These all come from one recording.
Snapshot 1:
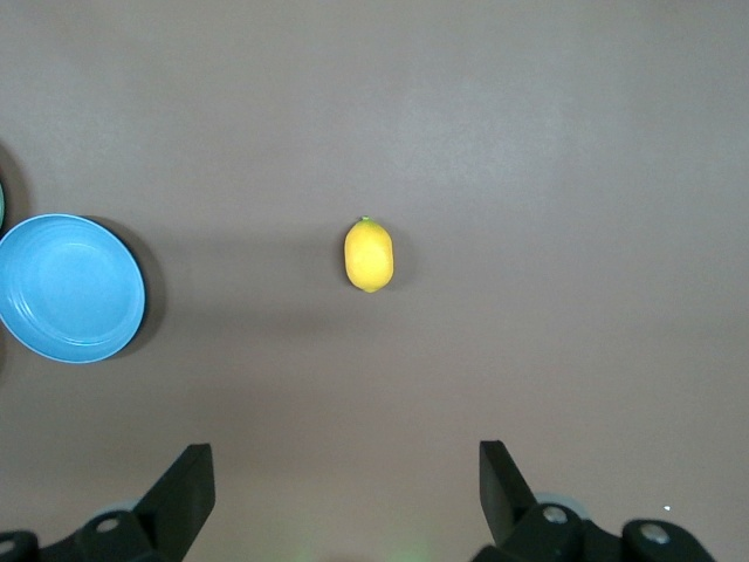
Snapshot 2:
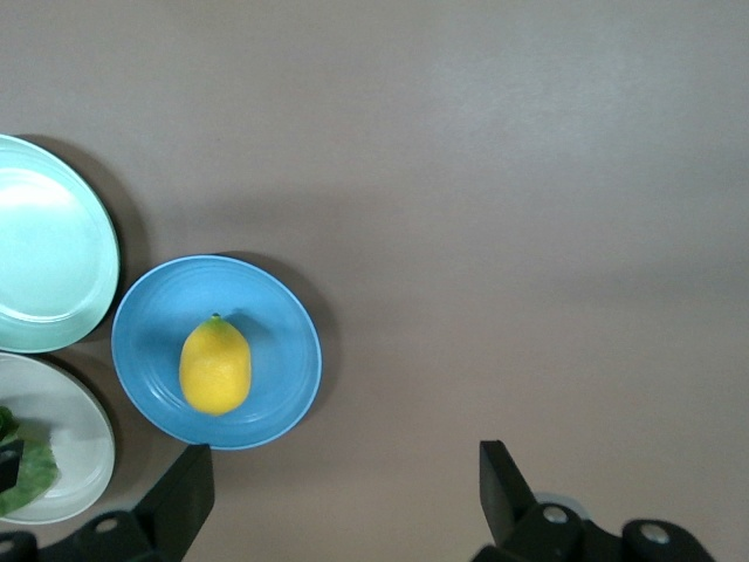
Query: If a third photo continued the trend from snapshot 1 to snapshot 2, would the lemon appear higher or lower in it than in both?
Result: lower
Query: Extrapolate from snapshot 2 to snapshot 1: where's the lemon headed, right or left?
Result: right
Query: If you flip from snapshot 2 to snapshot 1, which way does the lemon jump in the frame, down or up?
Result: up
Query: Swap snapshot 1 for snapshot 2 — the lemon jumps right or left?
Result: left
